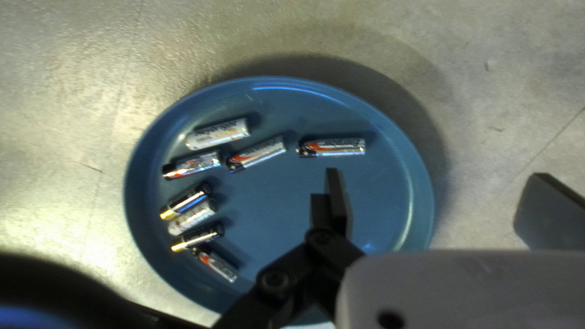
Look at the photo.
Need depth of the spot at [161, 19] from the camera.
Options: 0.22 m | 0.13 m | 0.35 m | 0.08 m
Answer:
0.22 m
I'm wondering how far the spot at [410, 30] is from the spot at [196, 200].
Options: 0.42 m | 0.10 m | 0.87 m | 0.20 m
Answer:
0.20 m
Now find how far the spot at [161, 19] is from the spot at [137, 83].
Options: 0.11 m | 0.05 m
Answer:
0.05 m
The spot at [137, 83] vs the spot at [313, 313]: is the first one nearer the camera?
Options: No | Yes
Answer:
Yes
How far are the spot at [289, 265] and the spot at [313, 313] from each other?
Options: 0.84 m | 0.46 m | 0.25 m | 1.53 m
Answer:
0.25 m
